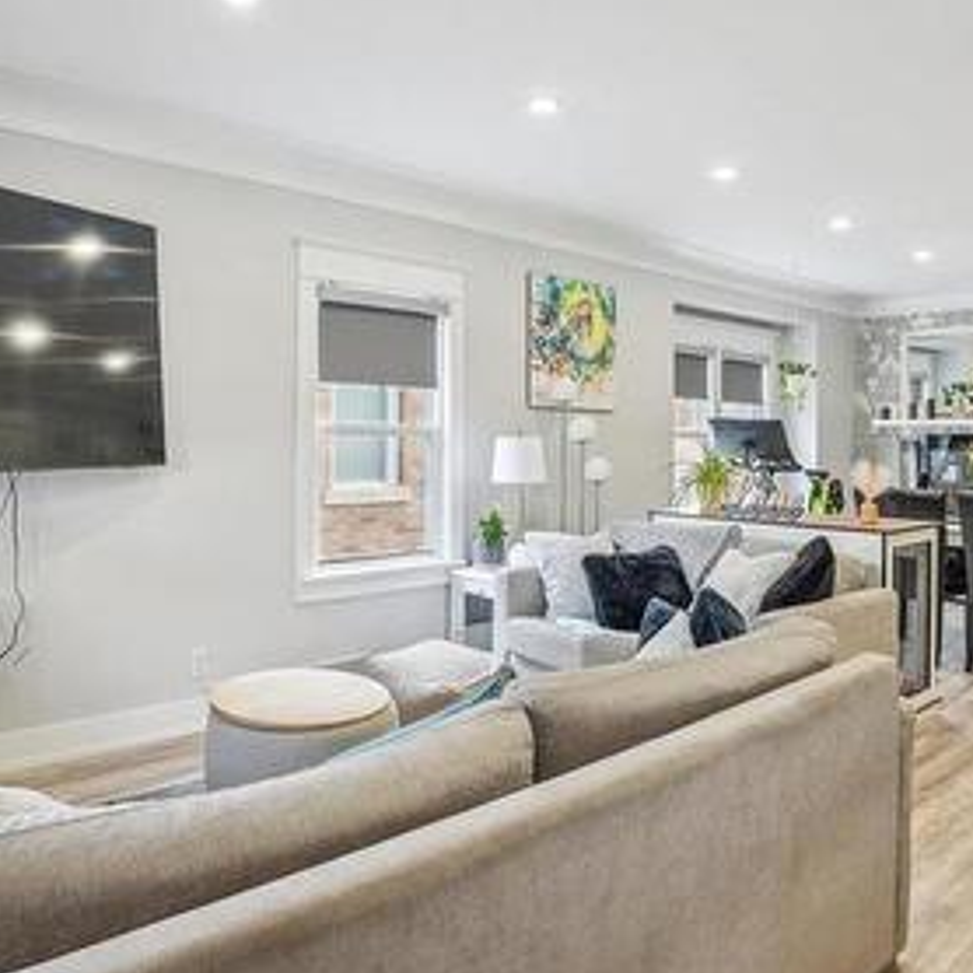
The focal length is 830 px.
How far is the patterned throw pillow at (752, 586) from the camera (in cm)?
303.1
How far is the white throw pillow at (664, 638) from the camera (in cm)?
209.5
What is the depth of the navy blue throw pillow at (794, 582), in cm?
282.2
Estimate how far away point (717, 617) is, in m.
2.107
